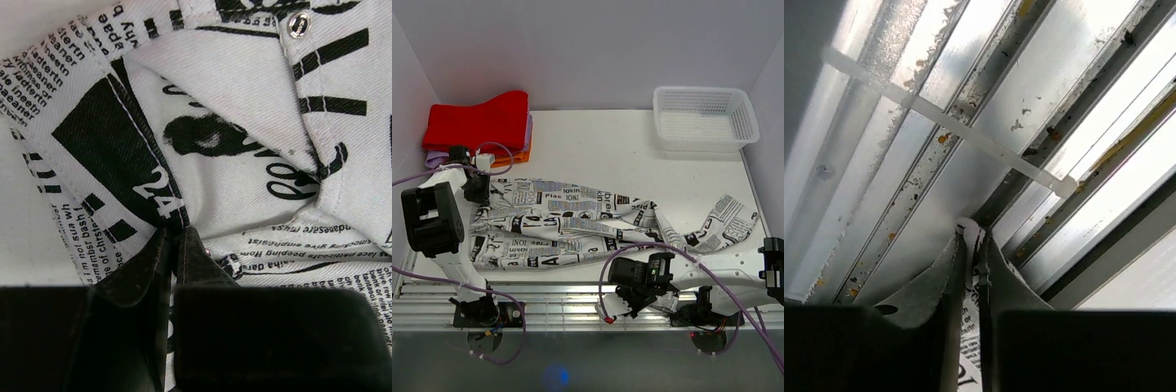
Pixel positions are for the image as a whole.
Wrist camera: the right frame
sensor-to-point at (1160, 227) distance: 14 centimetres
more distant of the point at (1082, 82) / the point at (1017, 178): the point at (1017, 178)
range the point at (896, 77) to the point at (1082, 82): 6 centimetres
which nearer the point at (896, 77) vs the point at (1148, 372): the point at (1148, 372)
